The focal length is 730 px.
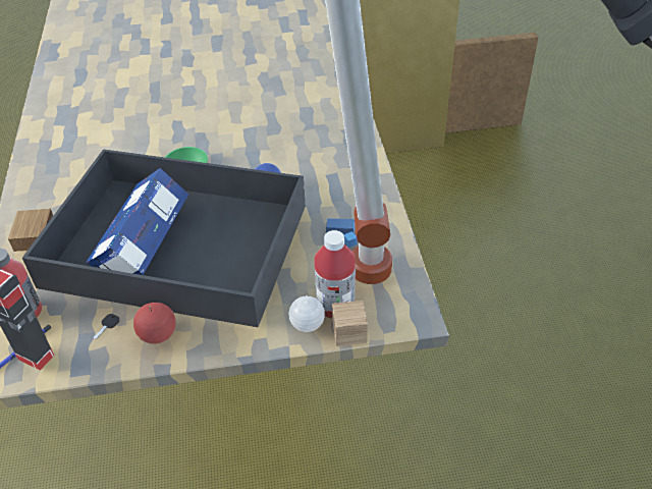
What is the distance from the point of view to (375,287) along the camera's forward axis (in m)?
1.229

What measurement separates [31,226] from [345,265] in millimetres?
602

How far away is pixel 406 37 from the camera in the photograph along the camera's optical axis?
2.517 meters

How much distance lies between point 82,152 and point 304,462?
0.984 m

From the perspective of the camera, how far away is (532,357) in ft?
7.065

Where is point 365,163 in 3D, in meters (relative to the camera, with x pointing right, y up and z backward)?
(0.058, 0.119, -1.066)

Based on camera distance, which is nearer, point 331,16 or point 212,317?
point 331,16

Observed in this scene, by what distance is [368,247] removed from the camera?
46.25 inches

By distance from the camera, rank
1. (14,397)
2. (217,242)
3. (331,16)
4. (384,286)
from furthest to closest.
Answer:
(217,242), (384,286), (14,397), (331,16)

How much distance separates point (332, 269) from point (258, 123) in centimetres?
57.9

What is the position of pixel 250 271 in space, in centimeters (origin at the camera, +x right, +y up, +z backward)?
(-13.1, -4.7, -125.9)

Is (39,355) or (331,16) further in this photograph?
(39,355)

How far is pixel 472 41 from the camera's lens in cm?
268.5

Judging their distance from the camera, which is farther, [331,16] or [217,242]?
[217,242]

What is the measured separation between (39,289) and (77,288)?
0.264ft

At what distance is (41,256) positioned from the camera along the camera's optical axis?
123.8 centimetres

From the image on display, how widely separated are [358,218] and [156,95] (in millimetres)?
731

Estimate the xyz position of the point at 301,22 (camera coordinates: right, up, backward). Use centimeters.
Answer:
(-6.5, 57.6, -189.1)

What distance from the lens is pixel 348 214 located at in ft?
4.465

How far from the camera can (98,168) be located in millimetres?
1382

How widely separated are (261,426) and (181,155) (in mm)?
875

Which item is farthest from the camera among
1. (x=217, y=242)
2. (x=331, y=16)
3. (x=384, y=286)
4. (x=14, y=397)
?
(x=217, y=242)

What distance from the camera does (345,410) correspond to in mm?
2042
